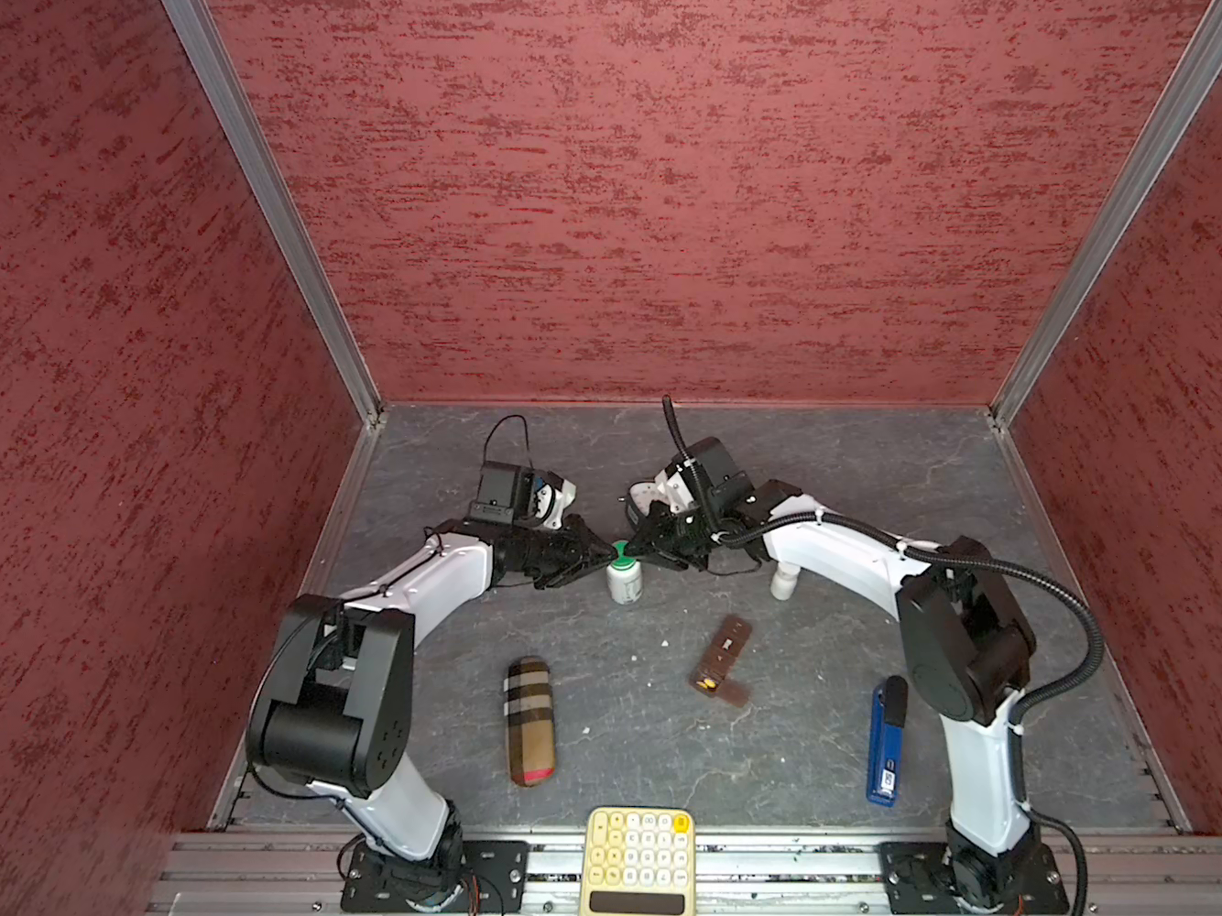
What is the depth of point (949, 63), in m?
0.81
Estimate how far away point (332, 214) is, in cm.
98.1
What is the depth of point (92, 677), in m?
0.67
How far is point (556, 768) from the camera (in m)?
0.83
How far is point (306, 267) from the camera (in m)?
1.02
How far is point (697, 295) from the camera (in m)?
1.07
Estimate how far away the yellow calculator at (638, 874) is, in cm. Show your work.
Endpoints: (581, 874), (696, 874)
Physical size ≈ 12.9 cm
Size in pixels = 696 - 581 = 115 px
Focal length ≈ 660 px
Distance = focal length * physical size / size in pixels = 660 * 12.9 / 115 = 74.0 cm
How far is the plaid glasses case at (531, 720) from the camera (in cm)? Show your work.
Endpoints: (528, 655), (534, 785)
Physical size ≈ 16.2 cm
Size in pixels = sqrt((534 - 528)^2 + (785 - 655)^2) = 130 px
Distance = focal length * physical size / size in pixels = 660 * 16.2 / 130 = 82.2 cm
